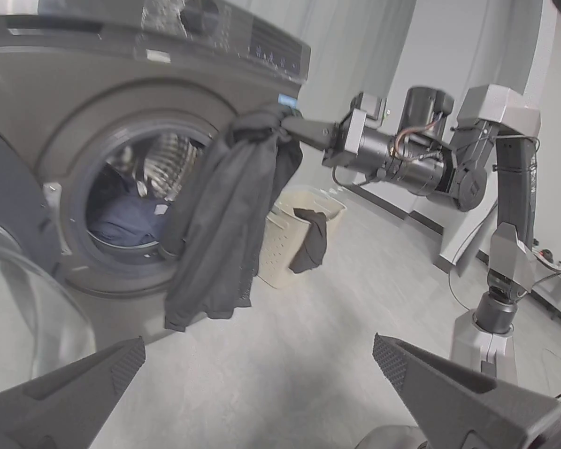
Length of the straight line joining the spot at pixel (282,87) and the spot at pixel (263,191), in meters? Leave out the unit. 0.311
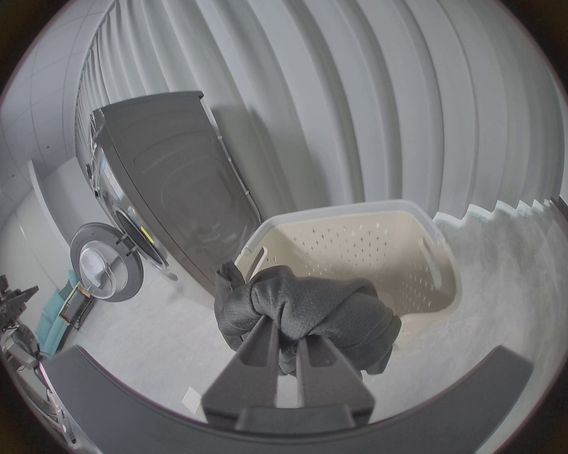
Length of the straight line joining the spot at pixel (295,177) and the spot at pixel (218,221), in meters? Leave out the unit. 0.392
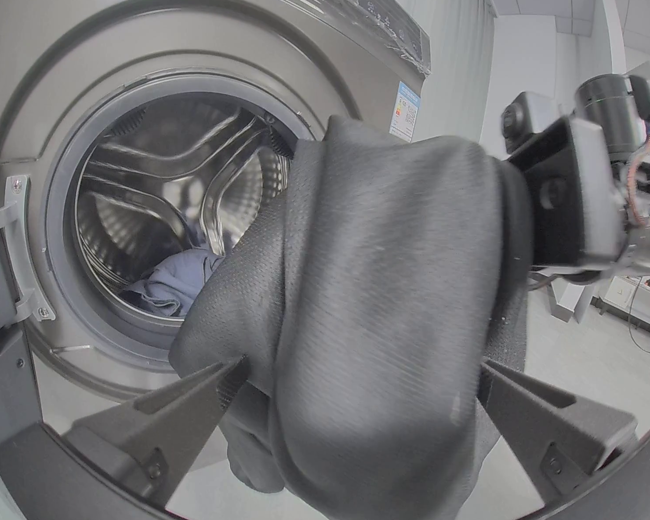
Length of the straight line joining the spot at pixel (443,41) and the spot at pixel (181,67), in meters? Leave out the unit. 1.761
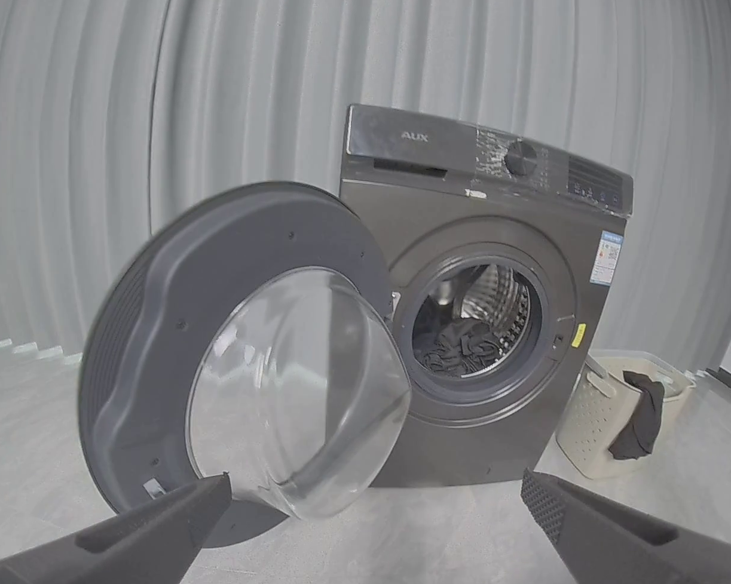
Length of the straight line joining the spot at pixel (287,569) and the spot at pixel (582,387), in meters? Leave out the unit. 0.967
